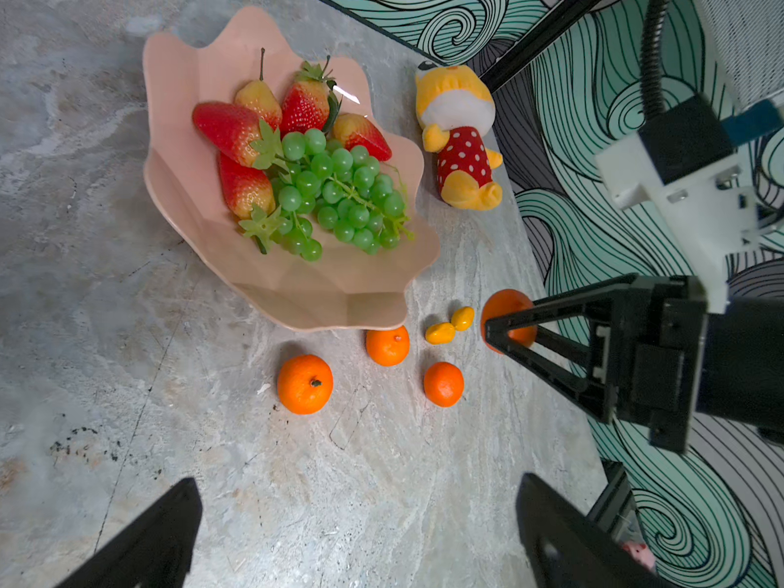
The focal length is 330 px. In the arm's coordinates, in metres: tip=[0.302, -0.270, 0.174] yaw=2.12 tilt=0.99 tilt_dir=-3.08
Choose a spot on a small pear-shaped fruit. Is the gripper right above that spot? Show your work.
Small pear-shaped fruit: at (259, 99)
Spot straight below the gripper: (212, 462)
Error right in the image ≈ -0.013 m, after correcting for the viewing angle (in raw pixels, the point is right of the landing spot)
Error up in the image ≈ 0.243 m
Image right, in the arm's axes = (cos(yaw), sin(yaw)) = (cos(2.12), sin(2.12)) = (-0.522, 0.853)
Image up, in the arm's axes = (-sin(yaw), cos(yaw)) = (-0.853, -0.522)
Move = error right * image right + error up * image up = -0.013 * (-0.522, 0.853) + 0.243 * (-0.853, -0.522) = (-0.200, -0.138) m
Goal = tip + move = (0.302, -0.270) + (-0.200, -0.138) = (0.102, -0.408) m
Length of the move = sqrt((-0.200)^2 + (-0.138)^2) = 0.243 m
Lined up (within 0.02 m)? 0.243 >= 0.02, so no
